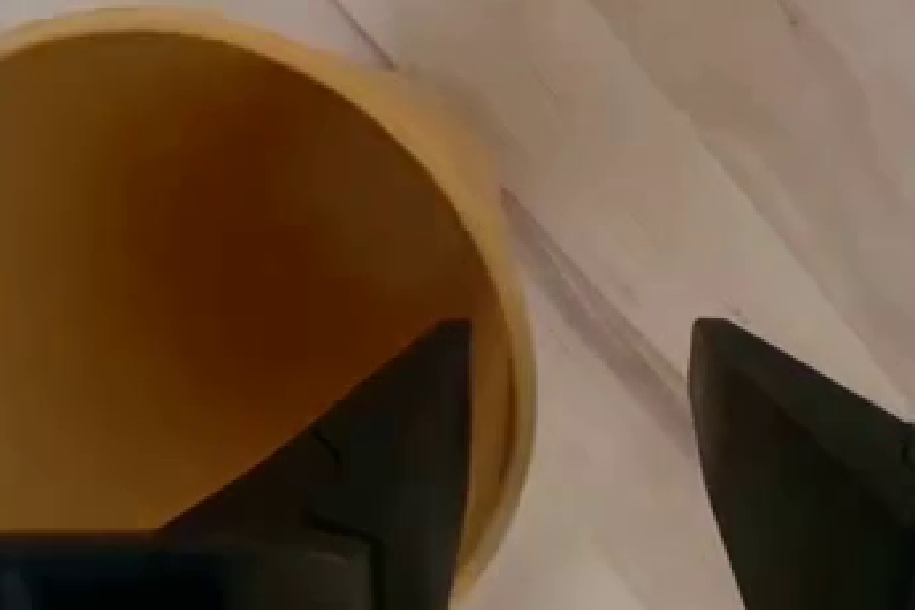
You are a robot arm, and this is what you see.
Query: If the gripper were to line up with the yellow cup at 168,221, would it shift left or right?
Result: Left
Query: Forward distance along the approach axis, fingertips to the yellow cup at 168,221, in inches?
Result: Around 2.5 in
